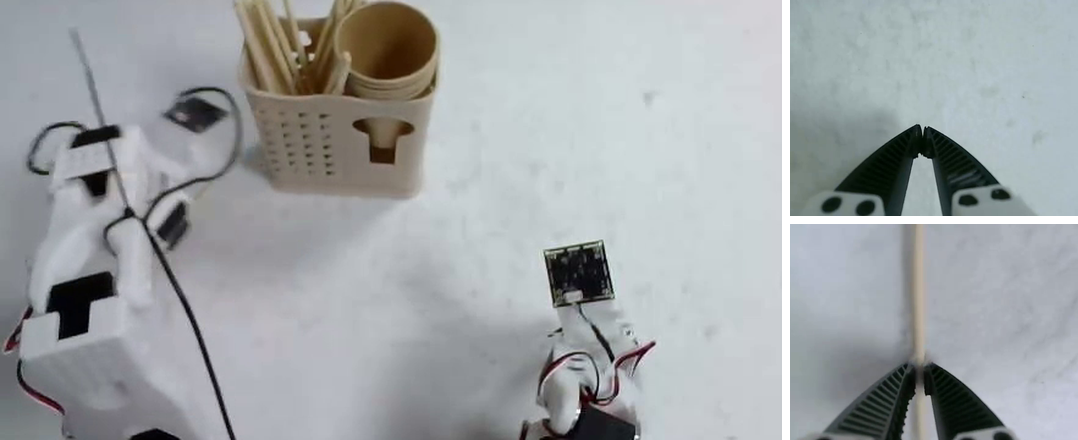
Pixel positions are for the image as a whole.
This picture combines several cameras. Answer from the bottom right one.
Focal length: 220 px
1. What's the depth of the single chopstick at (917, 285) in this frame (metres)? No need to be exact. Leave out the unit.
0.11
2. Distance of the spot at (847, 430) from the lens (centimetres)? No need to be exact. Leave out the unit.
8
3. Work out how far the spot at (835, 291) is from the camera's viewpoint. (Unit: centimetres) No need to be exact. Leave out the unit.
11
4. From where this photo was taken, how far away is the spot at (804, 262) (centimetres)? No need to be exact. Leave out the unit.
10
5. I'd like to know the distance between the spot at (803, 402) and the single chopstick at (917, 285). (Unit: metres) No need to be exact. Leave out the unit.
0.11
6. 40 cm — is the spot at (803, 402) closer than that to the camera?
yes
